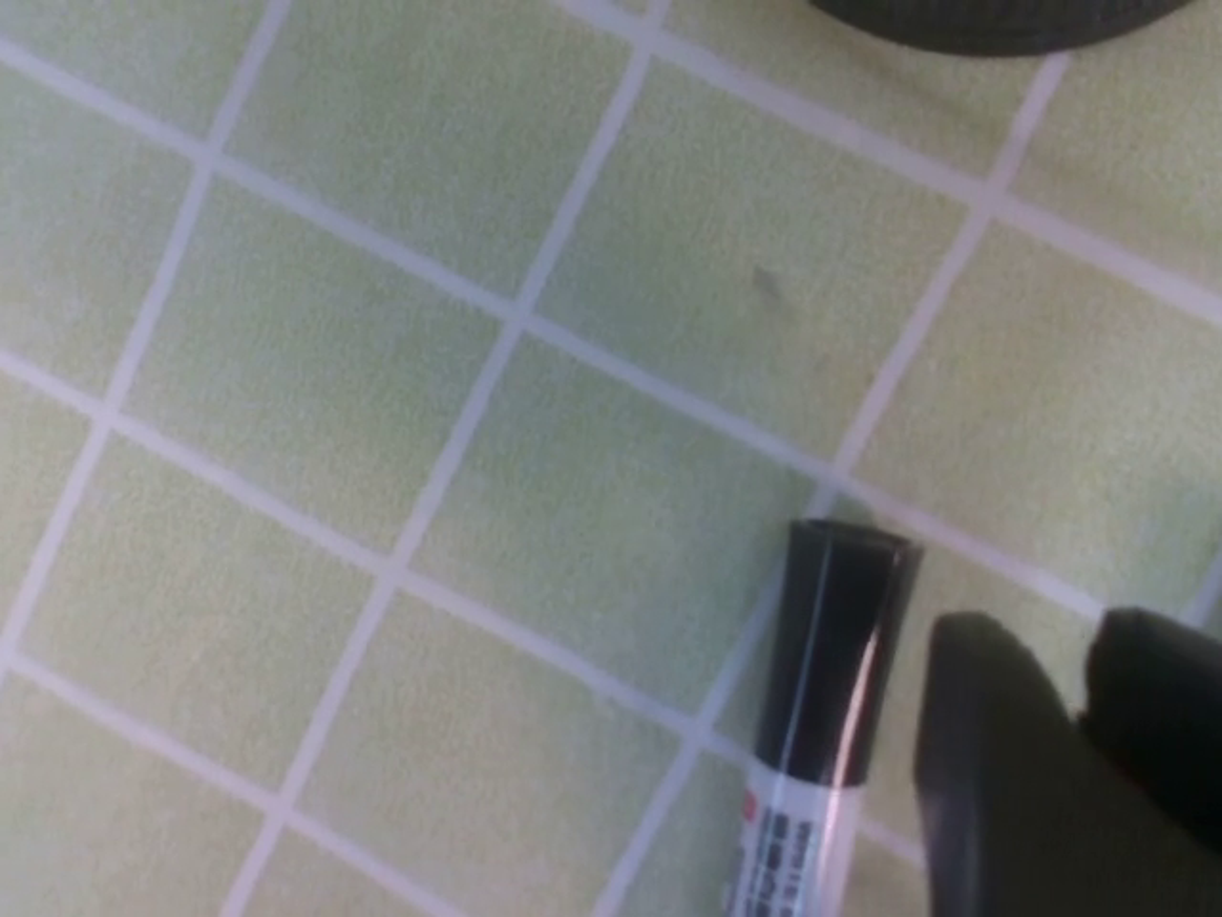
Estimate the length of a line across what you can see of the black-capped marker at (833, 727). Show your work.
Real size ≈ 1.4 cm
Opposite edges: (763, 715), (872, 734)
Size in pixels = √((872 - 763)² + (734 - 715)²) = 111 px
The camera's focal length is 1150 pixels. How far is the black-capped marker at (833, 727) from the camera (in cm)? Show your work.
Distance = focal length × real size / size in pixels = 1150 × 1.4 / 111 = 14.5 cm
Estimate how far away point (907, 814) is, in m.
0.158
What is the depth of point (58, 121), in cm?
16.8
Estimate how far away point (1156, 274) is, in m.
0.149
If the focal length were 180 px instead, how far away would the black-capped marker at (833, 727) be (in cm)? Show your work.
Distance = focal length × real size / size in pixels = 180 × 1.4 / 111 = 2.3 cm
